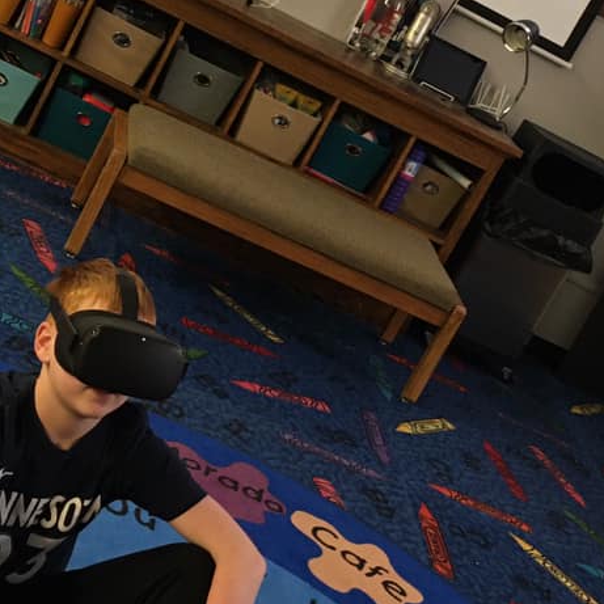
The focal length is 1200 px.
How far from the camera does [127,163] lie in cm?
338

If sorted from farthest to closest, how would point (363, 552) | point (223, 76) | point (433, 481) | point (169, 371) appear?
point (223, 76)
point (433, 481)
point (363, 552)
point (169, 371)

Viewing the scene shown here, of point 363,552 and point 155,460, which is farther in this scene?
point 363,552

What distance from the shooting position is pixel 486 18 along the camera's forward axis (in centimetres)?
433

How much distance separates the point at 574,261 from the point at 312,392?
4.18 feet

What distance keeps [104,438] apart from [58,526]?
0.14m

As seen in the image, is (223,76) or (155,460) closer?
(155,460)

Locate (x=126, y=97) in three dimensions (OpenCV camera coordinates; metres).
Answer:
(-0.61, -0.71, 4.17)

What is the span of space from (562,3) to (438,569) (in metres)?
2.34

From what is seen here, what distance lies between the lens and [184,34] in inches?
163

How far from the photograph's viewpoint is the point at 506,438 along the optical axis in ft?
12.7

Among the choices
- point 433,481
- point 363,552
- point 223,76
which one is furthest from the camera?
point 223,76

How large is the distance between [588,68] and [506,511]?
6.24ft

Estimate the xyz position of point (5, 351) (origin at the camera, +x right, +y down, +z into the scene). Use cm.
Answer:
(-68, 11, 280)

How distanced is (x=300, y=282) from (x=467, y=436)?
840 mm

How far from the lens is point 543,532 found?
11.1 feet

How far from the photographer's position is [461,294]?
428cm

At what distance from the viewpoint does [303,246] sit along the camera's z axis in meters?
3.55

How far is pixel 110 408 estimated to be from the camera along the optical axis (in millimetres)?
1588

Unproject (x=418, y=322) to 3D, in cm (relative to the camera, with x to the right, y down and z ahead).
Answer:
(43, 7, 442)

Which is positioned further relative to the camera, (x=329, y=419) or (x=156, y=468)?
(x=329, y=419)

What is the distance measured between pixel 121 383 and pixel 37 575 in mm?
386

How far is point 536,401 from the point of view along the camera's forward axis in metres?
4.35
